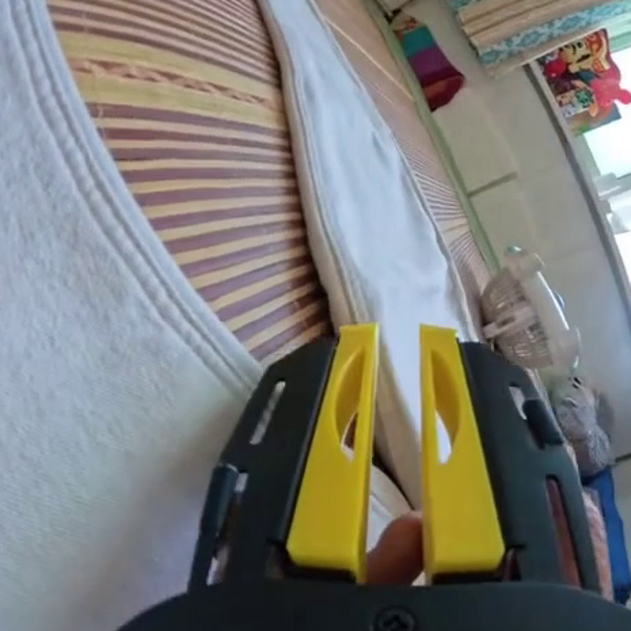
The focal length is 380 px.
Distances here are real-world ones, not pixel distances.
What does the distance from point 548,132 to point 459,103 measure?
0.48 meters

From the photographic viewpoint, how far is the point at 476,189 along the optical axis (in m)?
1.74

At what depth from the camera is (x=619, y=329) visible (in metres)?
1.60

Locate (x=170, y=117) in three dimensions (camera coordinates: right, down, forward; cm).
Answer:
(-7.8, -10.0, 17.9)

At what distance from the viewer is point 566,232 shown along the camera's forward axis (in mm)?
1616

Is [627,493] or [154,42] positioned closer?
[154,42]

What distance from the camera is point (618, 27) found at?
138.0 cm

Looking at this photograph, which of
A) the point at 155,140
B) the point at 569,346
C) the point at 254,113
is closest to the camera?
the point at 155,140

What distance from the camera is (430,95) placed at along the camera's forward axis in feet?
5.61

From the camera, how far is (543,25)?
4.253 ft

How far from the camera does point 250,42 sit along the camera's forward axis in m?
0.28

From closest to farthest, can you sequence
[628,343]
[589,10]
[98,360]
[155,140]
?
[98,360]
[155,140]
[589,10]
[628,343]

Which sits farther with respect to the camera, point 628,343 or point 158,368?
point 628,343

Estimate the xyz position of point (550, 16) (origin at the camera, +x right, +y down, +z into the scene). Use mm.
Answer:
(1020, -1451, 1264)

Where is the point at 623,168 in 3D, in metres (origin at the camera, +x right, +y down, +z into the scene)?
(1.683, -0.867, 1.604)

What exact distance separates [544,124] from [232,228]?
1.99 metres

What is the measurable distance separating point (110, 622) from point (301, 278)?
193mm

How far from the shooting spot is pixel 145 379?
0.13 metres

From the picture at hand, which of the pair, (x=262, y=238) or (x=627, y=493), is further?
(x=627, y=493)

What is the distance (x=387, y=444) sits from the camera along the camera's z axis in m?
0.22

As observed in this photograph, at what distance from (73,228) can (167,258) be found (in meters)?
0.04

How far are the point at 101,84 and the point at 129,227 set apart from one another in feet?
0.25

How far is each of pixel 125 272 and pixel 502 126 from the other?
6.587 feet
